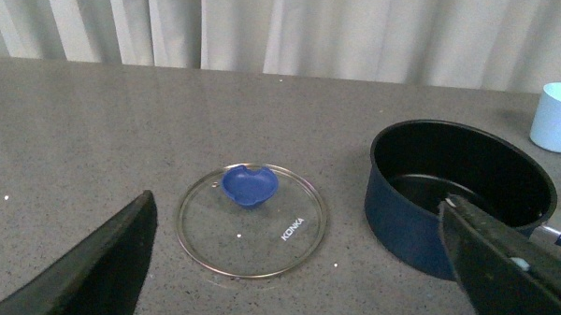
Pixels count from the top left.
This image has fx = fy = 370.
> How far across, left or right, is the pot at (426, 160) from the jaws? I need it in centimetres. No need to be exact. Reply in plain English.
Lining my fingers up with the pot at (426, 160) takes a sideways move of 20 cm right.
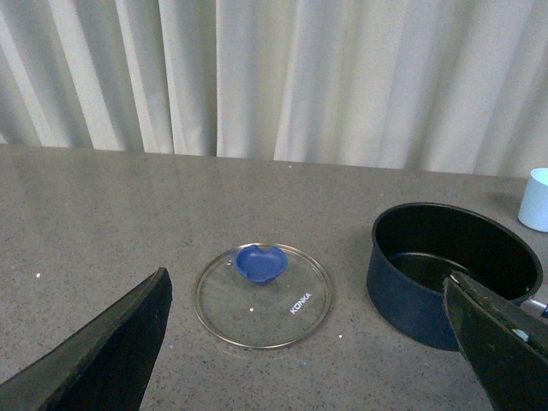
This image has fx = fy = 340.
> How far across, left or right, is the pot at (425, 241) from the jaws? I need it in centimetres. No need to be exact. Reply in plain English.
Lining my fingers up with the pot at (425, 241) takes a sideways move of 20 cm right.
